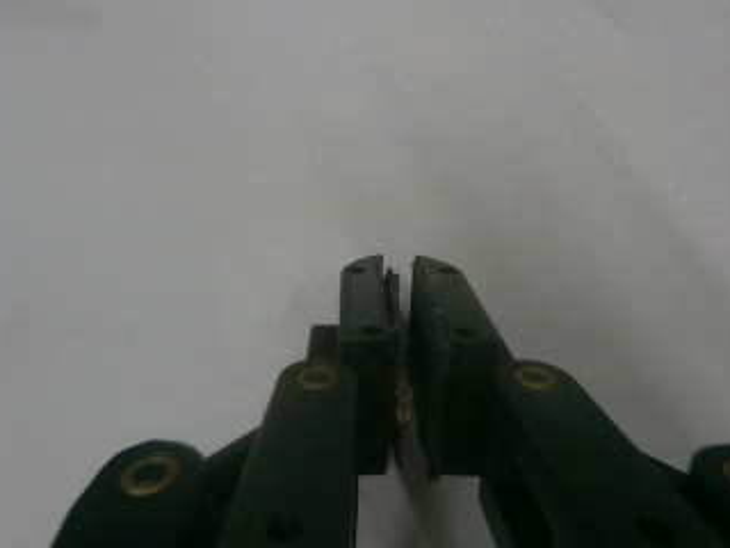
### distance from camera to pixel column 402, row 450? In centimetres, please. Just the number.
9.6

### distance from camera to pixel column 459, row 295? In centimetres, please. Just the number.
8.3

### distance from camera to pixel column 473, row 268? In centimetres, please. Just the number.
12.1

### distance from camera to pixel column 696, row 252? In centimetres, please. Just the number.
12.1

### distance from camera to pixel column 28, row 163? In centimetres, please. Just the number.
13.9

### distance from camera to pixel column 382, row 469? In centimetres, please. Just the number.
7.8

